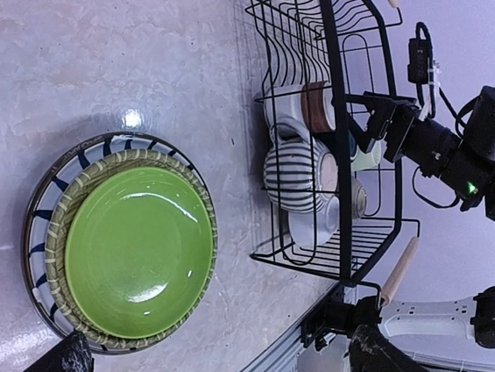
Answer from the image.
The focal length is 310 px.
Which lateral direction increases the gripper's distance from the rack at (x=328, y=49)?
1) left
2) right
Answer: 1) left
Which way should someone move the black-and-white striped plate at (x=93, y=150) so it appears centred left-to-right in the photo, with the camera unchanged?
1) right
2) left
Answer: 1) right
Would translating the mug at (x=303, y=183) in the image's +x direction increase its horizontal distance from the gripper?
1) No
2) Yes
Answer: 2) Yes
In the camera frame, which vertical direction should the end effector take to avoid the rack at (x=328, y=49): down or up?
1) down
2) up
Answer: 1) down
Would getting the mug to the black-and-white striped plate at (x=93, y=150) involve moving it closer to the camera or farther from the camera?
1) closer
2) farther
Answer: 1) closer
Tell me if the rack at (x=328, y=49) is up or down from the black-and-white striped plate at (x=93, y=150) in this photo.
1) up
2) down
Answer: 1) up
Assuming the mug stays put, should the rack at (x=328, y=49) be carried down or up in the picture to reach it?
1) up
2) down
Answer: 2) down
